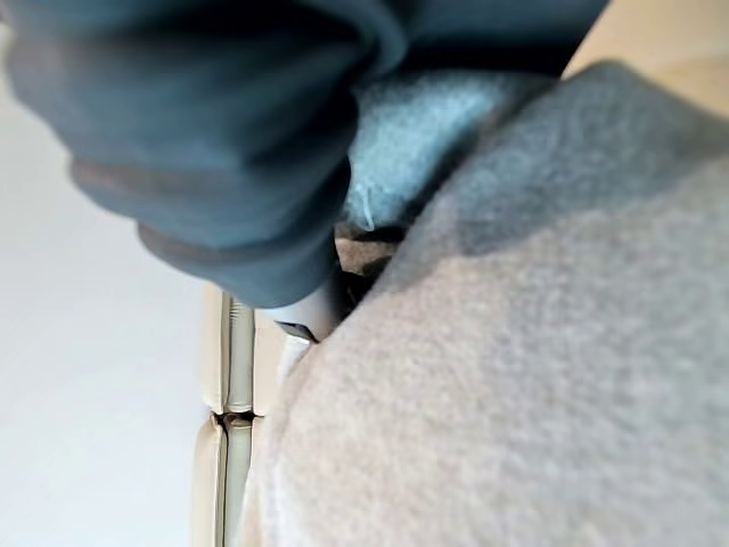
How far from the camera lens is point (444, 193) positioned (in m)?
0.063

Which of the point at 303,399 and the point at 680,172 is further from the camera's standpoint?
the point at 303,399

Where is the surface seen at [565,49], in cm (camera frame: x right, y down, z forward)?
(3.4, -3.8, 5.7)

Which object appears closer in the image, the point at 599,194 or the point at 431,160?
the point at 599,194

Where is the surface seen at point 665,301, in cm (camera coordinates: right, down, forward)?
(3.6, 0.1, 4.1)

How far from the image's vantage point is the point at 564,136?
0.052 metres

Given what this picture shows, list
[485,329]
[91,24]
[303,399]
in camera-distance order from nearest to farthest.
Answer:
[91,24]
[485,329]
[303,399]

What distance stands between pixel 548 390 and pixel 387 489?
27 millimetres

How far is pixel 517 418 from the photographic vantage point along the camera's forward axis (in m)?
0.046

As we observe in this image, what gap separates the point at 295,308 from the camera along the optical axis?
0.235 feet

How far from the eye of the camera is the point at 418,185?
0.073 meters

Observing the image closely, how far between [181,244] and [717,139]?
71 millimetres

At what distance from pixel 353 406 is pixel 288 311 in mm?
23

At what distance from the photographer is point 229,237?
0.050 metres

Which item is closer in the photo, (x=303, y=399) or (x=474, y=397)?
(x=474, y=397)

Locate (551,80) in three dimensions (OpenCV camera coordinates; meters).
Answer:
(0.033, -0.034, 0.058)

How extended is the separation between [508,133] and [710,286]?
34 millimetres

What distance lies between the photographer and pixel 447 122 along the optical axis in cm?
6.3

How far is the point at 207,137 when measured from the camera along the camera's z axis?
3.9 centimetres

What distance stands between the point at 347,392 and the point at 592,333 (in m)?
0.039

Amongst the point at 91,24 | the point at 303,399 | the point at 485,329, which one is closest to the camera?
the point at 91,24

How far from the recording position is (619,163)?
1.90 inches
